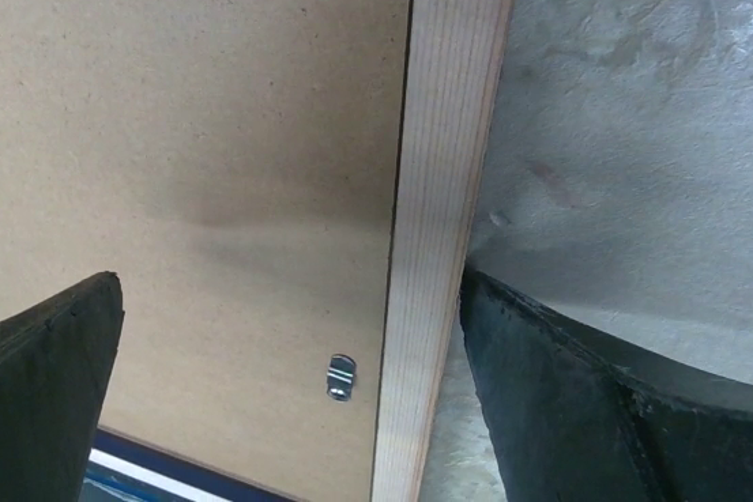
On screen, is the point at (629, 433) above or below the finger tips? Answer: Below.
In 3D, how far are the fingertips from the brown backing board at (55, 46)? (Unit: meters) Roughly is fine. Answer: 0.08 m.
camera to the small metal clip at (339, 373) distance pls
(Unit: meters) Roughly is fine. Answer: 0.19 m.
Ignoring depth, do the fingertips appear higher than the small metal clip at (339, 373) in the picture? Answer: Yes.
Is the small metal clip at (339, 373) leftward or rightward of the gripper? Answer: Right.
